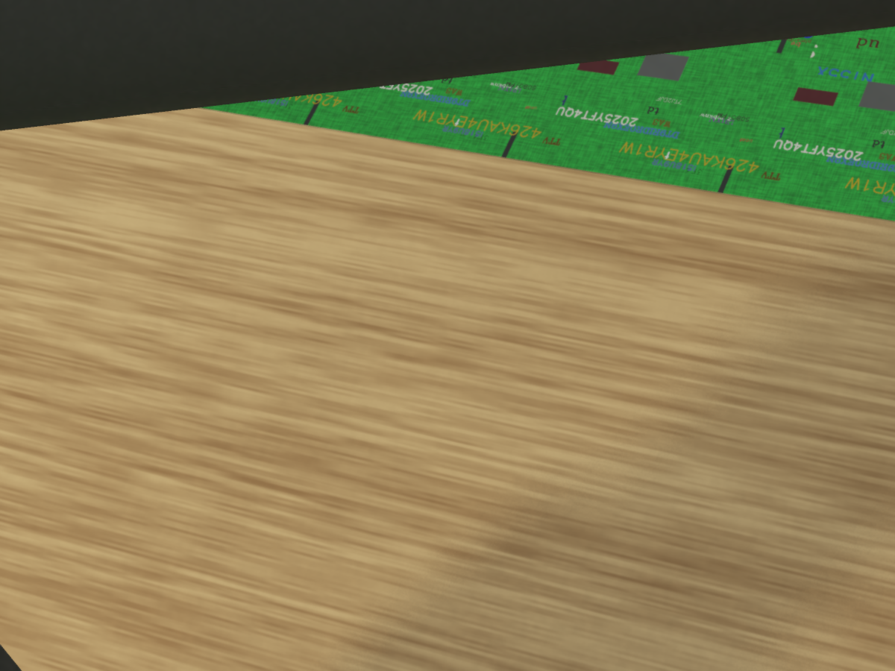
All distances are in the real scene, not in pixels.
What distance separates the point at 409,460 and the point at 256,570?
6.5 centimetres

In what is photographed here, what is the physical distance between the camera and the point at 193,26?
322 millimetres

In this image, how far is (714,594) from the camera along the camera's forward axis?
71.5 cm

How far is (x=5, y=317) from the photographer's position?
867 millimetres

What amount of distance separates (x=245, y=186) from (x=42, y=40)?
55.7 centimetres

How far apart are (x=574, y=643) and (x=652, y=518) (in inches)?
2.00

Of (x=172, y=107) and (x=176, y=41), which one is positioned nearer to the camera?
(x=176, y=41)

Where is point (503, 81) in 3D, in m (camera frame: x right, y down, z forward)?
(0.050, -0.227, 1.979)

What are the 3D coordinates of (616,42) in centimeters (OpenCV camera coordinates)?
(2.7, -4.7, 35.6)

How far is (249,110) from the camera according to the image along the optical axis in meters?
2.04

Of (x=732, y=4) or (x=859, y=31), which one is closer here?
(x=732, y=4)

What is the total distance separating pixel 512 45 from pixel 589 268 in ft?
1.50

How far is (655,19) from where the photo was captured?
1.159ft

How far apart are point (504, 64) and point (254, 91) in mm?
42

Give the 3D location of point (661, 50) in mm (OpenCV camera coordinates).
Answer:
(36, -48, 372)

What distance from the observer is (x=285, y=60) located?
336 millimetres

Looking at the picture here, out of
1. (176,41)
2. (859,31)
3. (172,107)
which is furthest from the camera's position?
(859,31)

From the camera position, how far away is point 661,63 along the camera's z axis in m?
1.94

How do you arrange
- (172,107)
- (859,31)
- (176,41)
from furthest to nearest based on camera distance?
(859,31) → (172,107) → (176,41)

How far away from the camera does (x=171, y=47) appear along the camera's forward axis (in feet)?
1.07

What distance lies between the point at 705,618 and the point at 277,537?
0.16 m

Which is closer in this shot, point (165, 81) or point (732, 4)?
point (165, 81)

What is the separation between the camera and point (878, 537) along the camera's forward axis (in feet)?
2.33
